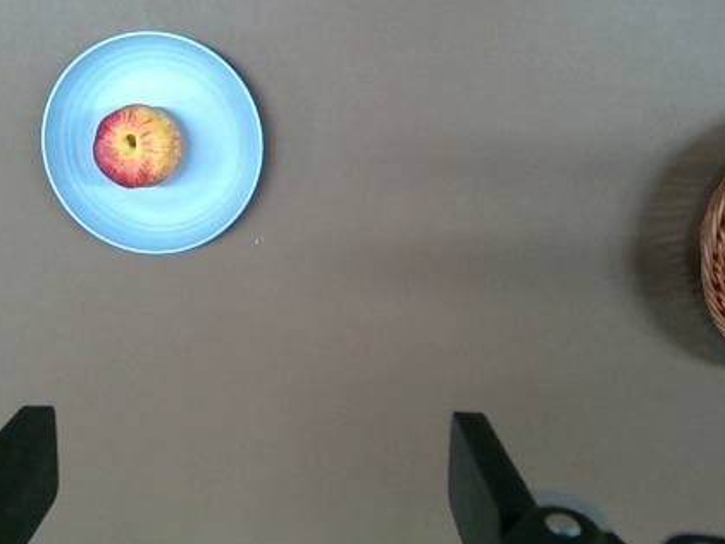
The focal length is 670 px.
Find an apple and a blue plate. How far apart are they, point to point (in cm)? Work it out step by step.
Apple: at (140, 143), depth ≈ 55.5 cm
Blue plate: at (155, 69), depth ≈ 60.2 cm
Difference in the image plane ≈ 7.1 cm
Depth difference = 60.2 − 55.5 = 4.7 cm
Distance = √(difference in the image plane² + depth difference²) = √(7.1² + 4.7²) = 8.5 cm
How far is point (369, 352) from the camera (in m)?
0.650
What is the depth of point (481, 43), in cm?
59.3
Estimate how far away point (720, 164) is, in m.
0.605
